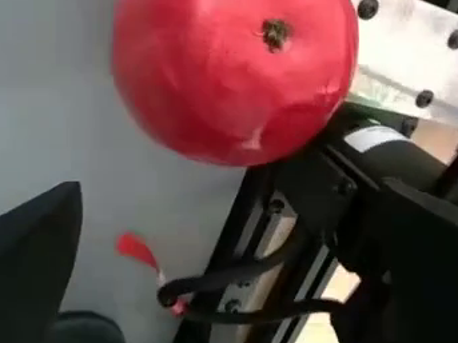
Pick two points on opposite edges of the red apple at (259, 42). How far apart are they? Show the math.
Real size ≈ 7.3 cm
Opposite edges: (112, 42), (357, 42)
Size in pixels = 357 - 112 = 245 px
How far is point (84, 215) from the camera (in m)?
0.21
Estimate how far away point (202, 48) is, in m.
0.11
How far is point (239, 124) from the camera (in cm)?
12.0
